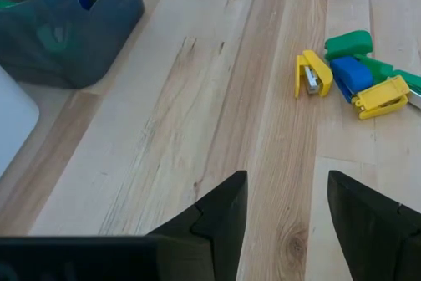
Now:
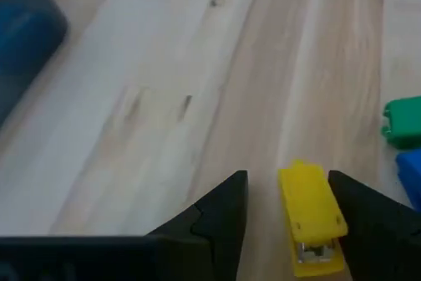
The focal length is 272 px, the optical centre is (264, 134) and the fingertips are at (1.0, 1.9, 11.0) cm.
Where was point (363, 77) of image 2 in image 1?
[316, 33]
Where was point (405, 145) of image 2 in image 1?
[333, 57]
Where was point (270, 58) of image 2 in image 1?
[266, 25]
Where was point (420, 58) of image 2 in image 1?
[346, 25]
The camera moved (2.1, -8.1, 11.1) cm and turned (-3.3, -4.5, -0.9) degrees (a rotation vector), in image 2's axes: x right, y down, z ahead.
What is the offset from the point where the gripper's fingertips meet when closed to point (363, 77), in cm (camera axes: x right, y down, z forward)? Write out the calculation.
Match in image 1: (316, 33)
Lens distortion: small
Without the rotation = (316, 33) rotated by (3.3, 4.5, 0.9) degrees = (342, 14)
Shift in y = 14 − 77 = -63 px
Pixels from centre = 14 − 134 = -120 px
Depth = (focal length × move down − pixels from centre × move ahead) / shift = (272 × (-8.1) − (-120) × 11.1) / (-63) = (-2203.2 − (-1332)) / (-63) = -871.2 / (-63) = 13.8 cm
Right of the camera = (x − centre x) × depth / focal length = (363 − 264) × 13.8 / 272 = 5.0 cm
Down from the camera = (y − centre y) × depth / focal length = (77 − 134) × 13.8 / 272 = -2.9 cm
From the fingertips = (right, down, depth) − fingertips = (5.0, -2.9, 13.8) − (1.0, 1.9, 11.0) = (4.0, -4.8, 2.8) cm
Between the fingers? no
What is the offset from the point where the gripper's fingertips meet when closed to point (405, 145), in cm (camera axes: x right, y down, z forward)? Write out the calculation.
Match in image 1: (333, 57)
Lens distortion: small
Without the rotation = (333, 57) rotated by (3.3, 4.5, 0.9) degrees = (359, 39)
Shift in y = 39 − 145 = -106 px
Pixels from centre = 39 − 134 = -95 px
Depth = (focal length × move down − pixels from centre × move ahead) / shift = (272 × (-8.1) − (-95) × 11.1) / (-106) = (-2203.2 − (-1054.5)) / (-106) = -1148.7 / (-106) = 10.8 cm
Right of the camera = (x − centre x) × depth / focal length = (405 − 264) × 10.8 / 272 = 5.6 cm
Down from the camera = (y − centre y) × depth / focal length = (145 − 134) × 10.8 / 272 = 0.4 cm
From the fingertips = (right, down, depth) − fingertips = (5.6, 0.4, 10.8) − (1.0, 1.9, 11.0) = (4.6, -1.5, -0.2) cm
Between the fingers? maybe
